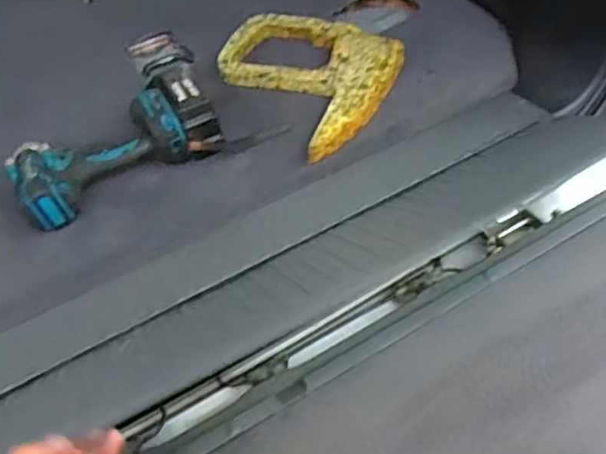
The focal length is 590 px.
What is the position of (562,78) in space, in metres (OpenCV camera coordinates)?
(0.334, -0.191, 0.755)

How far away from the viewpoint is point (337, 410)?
50.8 centimetres

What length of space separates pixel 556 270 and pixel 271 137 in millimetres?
394

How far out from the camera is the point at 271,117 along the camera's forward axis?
32.10 inches

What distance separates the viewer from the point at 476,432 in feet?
1.543

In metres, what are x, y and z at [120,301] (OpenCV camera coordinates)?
(-0.186, 0.078, 0.625)

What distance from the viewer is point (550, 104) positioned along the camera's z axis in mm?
771

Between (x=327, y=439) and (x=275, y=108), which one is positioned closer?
(x=327, y=439)

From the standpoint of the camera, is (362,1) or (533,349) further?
(362,1)

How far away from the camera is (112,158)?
738 millimetres

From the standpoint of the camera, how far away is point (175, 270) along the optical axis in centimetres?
64.4

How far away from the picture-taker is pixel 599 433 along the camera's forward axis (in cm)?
44.2

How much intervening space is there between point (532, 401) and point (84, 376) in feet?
1.285

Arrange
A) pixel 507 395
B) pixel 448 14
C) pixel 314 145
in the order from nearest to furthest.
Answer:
pixel 507 395 < pixel 314 145 < pixel 448 14

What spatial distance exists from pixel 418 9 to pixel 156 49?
41.8 cm

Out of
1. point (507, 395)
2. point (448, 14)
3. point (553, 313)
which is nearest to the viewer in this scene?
point (507, 395)

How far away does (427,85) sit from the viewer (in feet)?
2.654

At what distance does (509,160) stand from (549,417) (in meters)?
0.310

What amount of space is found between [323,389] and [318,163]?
30.1 centimetres

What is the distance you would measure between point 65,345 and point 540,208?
559 mm

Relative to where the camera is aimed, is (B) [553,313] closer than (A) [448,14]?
Yes

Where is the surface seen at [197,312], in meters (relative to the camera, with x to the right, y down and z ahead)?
(-0.102, 0.084, 0.584)

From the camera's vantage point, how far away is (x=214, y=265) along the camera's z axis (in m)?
0.642
